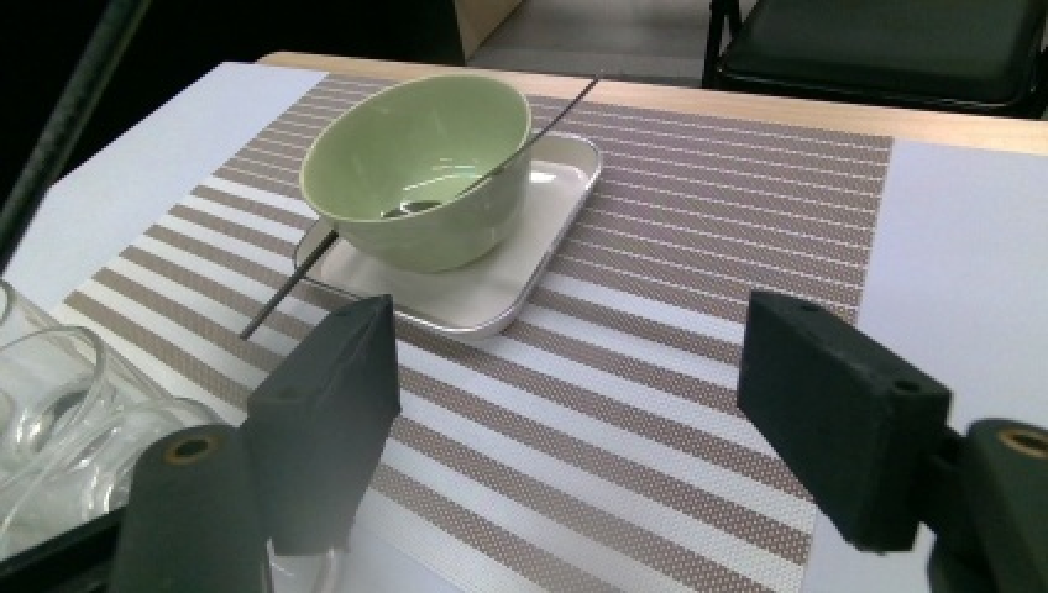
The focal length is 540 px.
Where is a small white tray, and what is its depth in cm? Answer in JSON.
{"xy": [463, 302], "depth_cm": 28.0}
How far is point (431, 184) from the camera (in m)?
0.327
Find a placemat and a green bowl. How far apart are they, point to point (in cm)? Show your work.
Placemat: at (579, 475), depth ≈ 21.6 cm
Green bowl: at (416, 142), depth ≈ 31.9 cm
Offset across the image ≈ 18.5 cm
Depth offset = 31.9 − 21.6 = 10.3 cm
Distance = √(offset across the image² + depth offset²) = √(18.5² + 10.3²) = 21.2 cm
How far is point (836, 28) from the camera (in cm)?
79.5
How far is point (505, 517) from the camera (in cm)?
21.2
